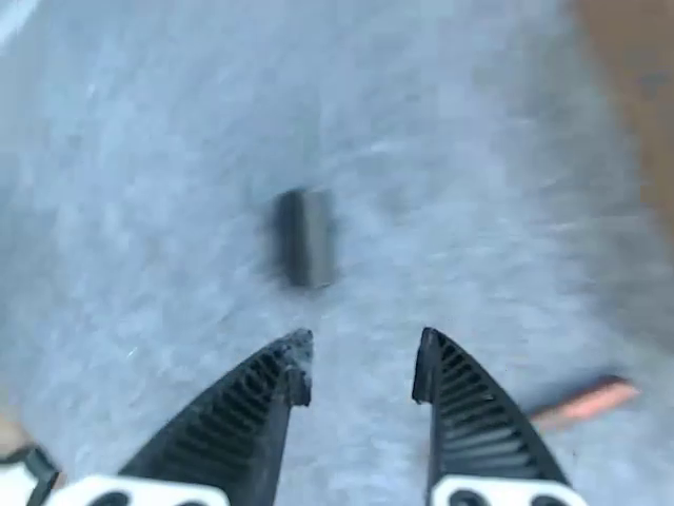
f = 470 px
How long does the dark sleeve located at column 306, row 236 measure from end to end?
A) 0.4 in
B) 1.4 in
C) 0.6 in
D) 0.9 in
B) 1.4 in
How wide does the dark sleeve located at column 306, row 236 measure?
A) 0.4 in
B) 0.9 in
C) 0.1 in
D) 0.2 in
B) 0.9 in
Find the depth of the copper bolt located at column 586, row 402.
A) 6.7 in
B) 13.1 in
A) 6.7 in
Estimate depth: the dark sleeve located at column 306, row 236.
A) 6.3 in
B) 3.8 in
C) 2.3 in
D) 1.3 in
A) 6.3 in
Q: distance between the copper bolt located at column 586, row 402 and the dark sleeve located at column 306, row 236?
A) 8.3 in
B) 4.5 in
B) 4.5 in
